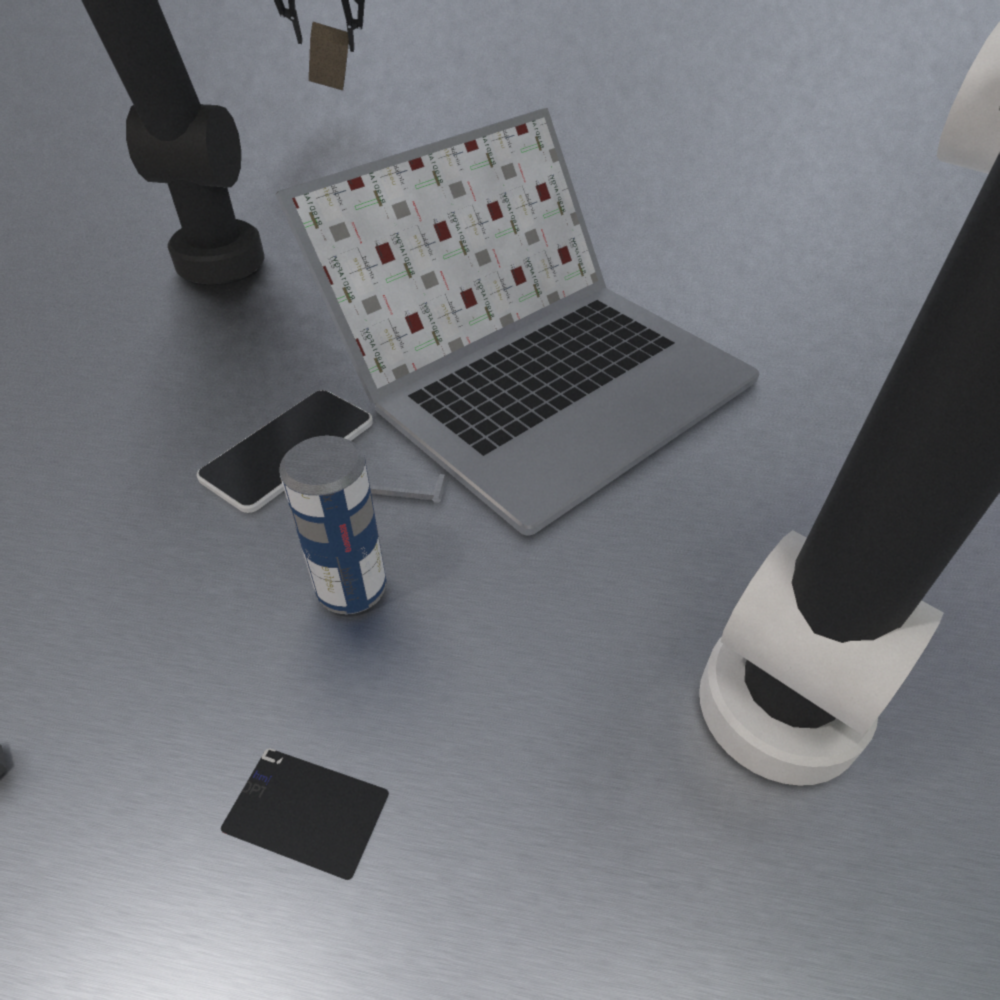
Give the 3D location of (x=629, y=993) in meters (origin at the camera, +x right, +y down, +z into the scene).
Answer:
(0.067, 0.254, 0.371)

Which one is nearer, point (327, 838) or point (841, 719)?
point (841, 719)

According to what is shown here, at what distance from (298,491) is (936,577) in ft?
1.127

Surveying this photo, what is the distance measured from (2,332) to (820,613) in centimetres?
84.7

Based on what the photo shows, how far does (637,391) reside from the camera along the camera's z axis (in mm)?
696

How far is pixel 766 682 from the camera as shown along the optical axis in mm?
428

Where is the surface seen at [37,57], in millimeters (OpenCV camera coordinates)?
(-930, -890, 1448)

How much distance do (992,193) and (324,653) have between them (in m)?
0.446

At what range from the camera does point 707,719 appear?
467 mm

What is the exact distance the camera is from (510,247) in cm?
75.4

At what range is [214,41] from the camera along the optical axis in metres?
1.533

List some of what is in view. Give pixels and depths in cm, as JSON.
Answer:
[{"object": "laptop", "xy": [499, 320], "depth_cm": 75.2}, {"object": "card", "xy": [306, 813], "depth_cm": 43.1}]

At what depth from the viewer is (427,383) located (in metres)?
0.702

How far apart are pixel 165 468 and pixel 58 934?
36.5 cm

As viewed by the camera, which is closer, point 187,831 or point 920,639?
point 920,639

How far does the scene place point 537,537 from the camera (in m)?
0.583

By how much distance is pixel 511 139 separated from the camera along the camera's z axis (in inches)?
29.34

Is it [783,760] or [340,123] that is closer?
[783,760]
